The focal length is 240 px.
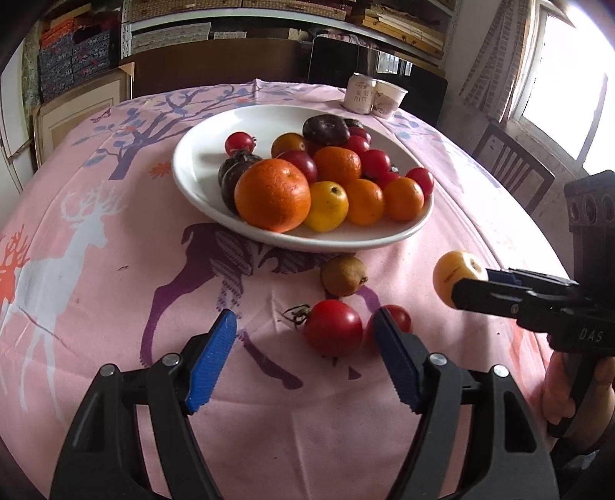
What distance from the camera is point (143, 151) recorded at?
0.762 ft

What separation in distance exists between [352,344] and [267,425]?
63 mm

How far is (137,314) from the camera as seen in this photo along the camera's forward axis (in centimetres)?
12.0

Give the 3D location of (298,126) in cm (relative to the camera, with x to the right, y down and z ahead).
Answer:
(-0.8, -17.3, 29.0)

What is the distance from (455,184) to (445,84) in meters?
1.434

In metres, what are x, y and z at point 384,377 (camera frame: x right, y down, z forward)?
(0.048, 0.074, 0.122)

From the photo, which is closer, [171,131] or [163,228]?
[163,228]

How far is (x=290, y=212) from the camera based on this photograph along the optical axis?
131mm

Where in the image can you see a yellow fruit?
[454,273]

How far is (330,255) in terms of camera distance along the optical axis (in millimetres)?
174

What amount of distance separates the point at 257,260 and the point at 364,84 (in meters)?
0.459

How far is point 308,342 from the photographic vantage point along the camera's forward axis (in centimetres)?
12.3

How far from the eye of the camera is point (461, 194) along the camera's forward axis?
28.6 cm

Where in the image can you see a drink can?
(359, 93)

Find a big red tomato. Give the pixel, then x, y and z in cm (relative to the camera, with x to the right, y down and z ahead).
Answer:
[333,328], at (1.4, 3.7, 11.4)

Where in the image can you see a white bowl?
[200,192]

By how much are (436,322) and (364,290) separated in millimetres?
63

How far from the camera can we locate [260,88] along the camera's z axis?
45.8cm

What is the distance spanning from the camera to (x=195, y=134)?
8.05 inches

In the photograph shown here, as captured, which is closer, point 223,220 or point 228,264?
point 223,220

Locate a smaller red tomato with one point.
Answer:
(398, 317)

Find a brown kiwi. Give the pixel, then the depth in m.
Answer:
(343, 276), 0.140 m

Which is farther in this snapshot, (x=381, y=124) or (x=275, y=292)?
(x=381, y=124)
